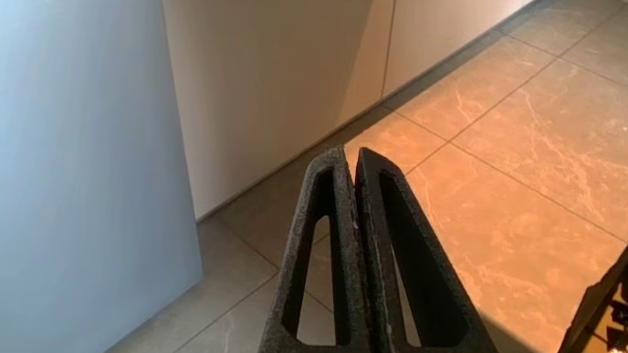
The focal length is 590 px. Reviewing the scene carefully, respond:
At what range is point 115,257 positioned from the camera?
939mm

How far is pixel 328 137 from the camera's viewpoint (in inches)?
57.06

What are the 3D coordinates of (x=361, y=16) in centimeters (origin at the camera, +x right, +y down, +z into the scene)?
(9.8, -33.7, 124.1)

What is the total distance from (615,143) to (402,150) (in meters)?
0.57

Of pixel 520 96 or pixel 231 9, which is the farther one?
pixel 520 96

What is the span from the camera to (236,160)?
1.18 metres

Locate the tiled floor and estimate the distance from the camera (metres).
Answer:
(539, 157), 1.497 metres

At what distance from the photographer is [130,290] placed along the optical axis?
3.318ft

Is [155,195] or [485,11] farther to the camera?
[485,11]

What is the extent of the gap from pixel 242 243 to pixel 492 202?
59.1 cm

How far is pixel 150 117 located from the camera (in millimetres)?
846

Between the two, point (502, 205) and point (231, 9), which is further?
point (502, 205)

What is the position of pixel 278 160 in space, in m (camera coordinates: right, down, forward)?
(-0.079, -0.034, 1.286)

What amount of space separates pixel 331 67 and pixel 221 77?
1.018 ft

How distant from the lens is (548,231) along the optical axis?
1.32m

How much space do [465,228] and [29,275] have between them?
0.90m

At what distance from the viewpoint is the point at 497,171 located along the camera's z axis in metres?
1.46

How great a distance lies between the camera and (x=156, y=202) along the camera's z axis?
945mm
